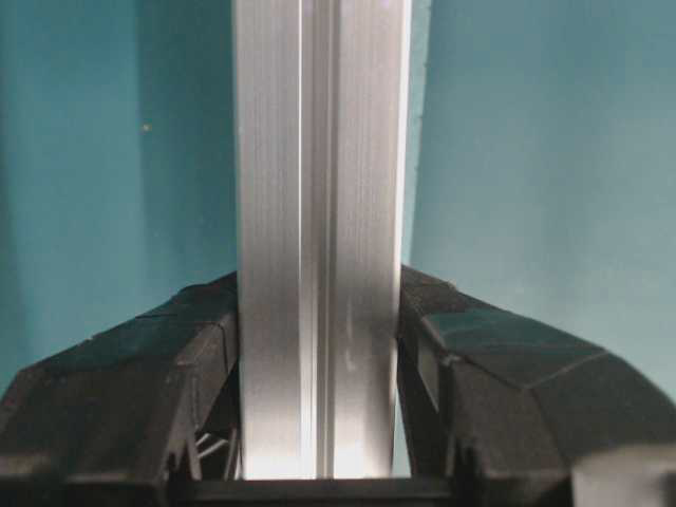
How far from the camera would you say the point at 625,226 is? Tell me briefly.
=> About 268 mm from the camera.
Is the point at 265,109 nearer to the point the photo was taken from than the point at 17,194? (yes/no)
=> Yes
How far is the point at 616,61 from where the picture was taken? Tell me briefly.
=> Its depth is about 249 mm.
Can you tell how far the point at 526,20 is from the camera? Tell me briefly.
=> The depth is 245 mm.
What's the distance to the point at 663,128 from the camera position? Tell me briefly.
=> Approximately 256 mm.
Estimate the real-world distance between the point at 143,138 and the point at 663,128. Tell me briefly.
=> 200 mm
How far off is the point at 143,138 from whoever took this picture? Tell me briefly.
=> Estimated at 260 mm.
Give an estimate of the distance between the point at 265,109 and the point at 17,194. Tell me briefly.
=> It comes to 184 mm.
